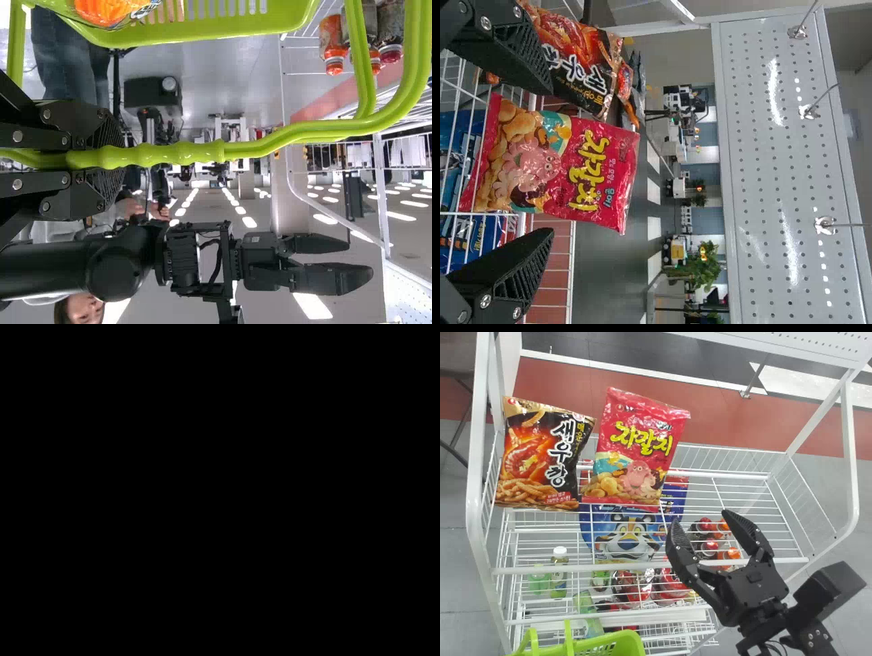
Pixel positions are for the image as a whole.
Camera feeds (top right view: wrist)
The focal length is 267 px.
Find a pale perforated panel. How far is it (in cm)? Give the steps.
Location: (785, 169)
Opposite edges: (721, 172), (851, 163)
Span in the image = √((851 - 721)² + (172 - 163)²) = 130 px
Real span ≈ 19.1 cm
Distance from the camera = focal length · real span / span in the image = 267 · 19.1 / 130 = 39.2 cm
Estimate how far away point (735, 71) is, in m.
0.448
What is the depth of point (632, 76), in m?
1.513
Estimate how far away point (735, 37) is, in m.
0.462
